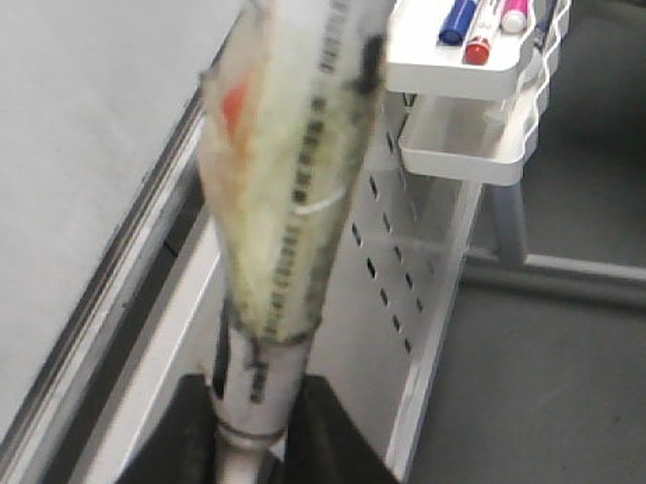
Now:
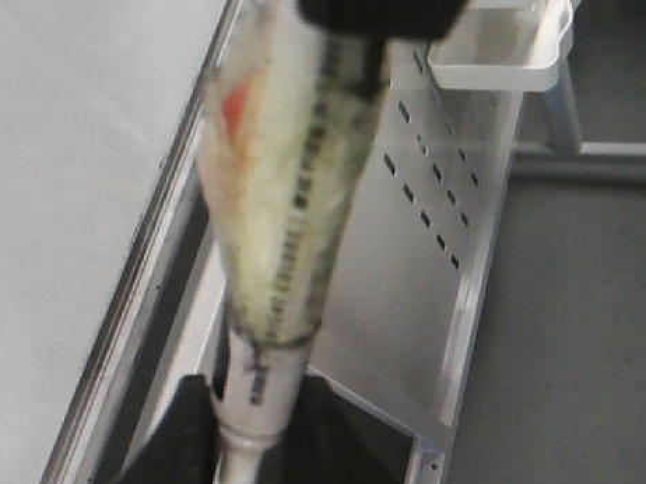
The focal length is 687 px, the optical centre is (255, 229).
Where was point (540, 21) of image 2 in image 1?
[506, 122]
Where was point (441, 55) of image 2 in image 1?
[411, 139]
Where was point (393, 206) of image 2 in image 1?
[357, 276]
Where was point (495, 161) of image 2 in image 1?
[450, 254]
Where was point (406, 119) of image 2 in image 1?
[374, 195]
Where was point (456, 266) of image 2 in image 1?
[408, 350]
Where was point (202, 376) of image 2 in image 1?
on the gripper
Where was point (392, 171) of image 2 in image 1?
[358, 242]
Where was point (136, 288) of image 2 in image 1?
[101, 302]
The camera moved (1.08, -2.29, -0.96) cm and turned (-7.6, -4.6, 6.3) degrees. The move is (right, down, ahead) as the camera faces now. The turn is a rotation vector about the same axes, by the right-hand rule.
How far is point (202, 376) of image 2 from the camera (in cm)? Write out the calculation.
Match in image 1: it moves with the camera, so can't triangulate
Depth ≈ 11.1 cm
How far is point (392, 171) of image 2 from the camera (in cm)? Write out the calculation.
Match in image 1: (358, 242)
Lens distortion: small
With the camera's turn undone = (358, 242) rotated by (7.6, 4.6, -6.3) degrees = (412, 135)
Parallax in y = 135 - 171 = -36 px
Pixels from centre = 135 - 229 = -94 px
Depth = (focal length · move down - pixels from centre · move ahead) / parallax = (687 · (-2.29) - (-94) · (-0.96)) / (-36) = (-1573.23 - 90.24) / (-36) = -1663.47 / (-36) = 46.2 cm
